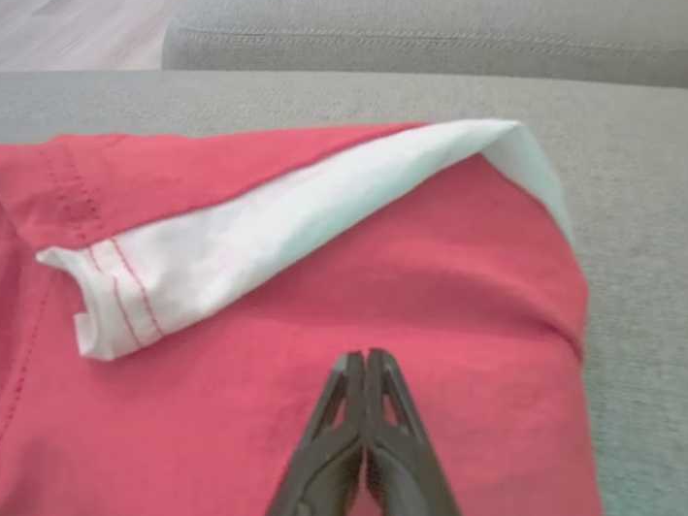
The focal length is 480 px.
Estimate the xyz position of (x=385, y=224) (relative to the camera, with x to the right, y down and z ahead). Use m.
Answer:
(0.011, -0.009, 0.129)

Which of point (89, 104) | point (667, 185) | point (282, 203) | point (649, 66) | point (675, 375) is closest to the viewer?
point (282, 203)

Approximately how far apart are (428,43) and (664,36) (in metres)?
0.198

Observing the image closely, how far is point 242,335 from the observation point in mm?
116

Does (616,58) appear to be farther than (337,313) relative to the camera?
Yes

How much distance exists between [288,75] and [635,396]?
27.0 centimetres

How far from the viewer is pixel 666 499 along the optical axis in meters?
0.118

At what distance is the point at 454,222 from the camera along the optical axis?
0.434ft

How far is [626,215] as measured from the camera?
0.197 m

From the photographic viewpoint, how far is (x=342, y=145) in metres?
0.130

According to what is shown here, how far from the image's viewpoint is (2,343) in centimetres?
12.2

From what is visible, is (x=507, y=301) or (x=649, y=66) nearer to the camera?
(x=507, y=301)

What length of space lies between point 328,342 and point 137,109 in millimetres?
234

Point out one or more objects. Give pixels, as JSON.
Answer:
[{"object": "white band", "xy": [236, 250]}]

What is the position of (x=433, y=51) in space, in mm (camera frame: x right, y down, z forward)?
(79, -179, 445)

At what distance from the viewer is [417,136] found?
0.132m

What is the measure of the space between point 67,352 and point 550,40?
0.442 m

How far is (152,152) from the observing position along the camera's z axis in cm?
13.2
